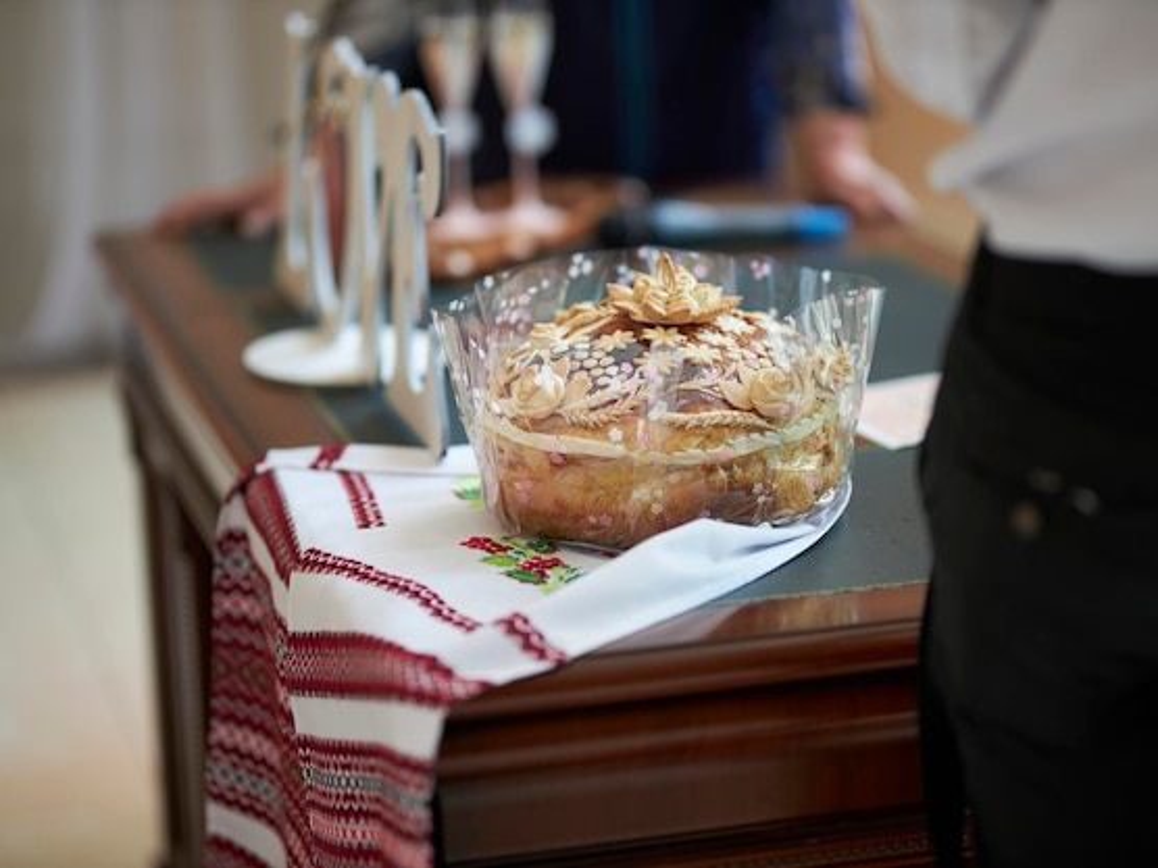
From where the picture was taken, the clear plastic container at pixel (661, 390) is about 192 centimetres away.
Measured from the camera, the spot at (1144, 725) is 159 centimetres away.
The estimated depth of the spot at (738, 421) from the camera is 192 centimetres.
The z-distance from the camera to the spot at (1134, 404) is 154 centimetres.
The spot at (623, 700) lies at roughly 179 centimetres from the camera.
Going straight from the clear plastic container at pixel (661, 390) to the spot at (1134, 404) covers 46 centimetres.
